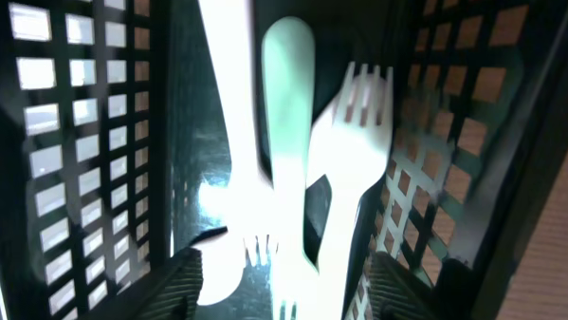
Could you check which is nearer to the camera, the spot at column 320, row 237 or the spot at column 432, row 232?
The spot at column 432, row 232.
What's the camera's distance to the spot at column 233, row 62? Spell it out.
Five inches.
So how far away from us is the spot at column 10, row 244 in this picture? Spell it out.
Three inches.
